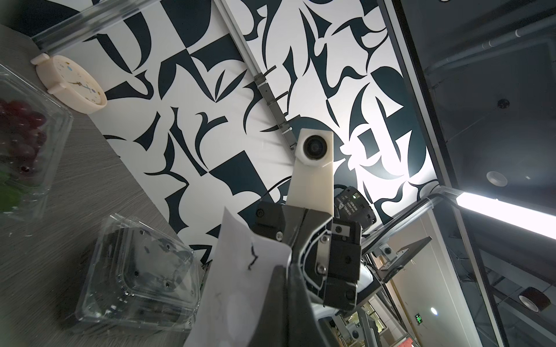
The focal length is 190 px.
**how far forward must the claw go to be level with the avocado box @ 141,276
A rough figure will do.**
~13 cm

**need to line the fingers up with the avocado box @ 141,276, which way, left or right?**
left

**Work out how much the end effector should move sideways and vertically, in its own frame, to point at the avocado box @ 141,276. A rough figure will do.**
left by 22 cm / down by 18 cm

